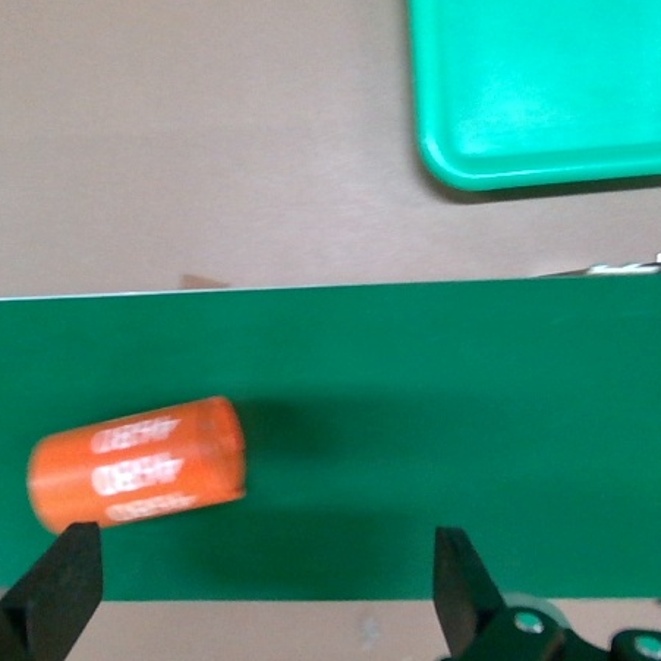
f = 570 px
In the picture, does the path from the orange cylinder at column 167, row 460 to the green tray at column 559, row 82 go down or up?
up
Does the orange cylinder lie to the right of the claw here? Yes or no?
no
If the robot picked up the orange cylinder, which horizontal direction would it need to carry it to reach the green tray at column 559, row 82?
right
